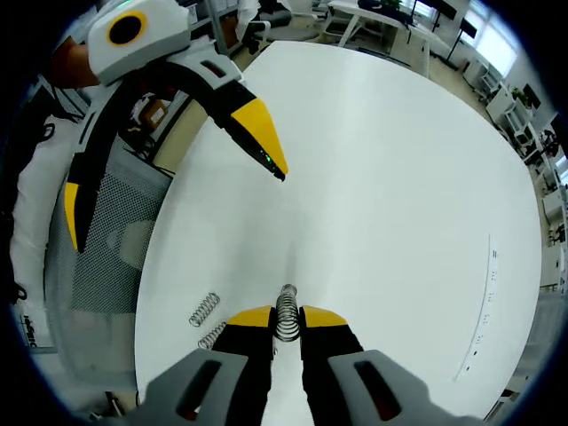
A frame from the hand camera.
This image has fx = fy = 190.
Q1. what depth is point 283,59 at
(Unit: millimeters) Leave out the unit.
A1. 331

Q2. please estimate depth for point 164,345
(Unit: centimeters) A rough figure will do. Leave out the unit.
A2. 18

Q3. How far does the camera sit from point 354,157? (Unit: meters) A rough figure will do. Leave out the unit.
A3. 0.25

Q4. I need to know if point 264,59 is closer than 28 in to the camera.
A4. yes

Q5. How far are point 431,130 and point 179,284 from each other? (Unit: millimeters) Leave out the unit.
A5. 513

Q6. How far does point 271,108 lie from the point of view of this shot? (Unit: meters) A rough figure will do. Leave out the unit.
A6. 0.28

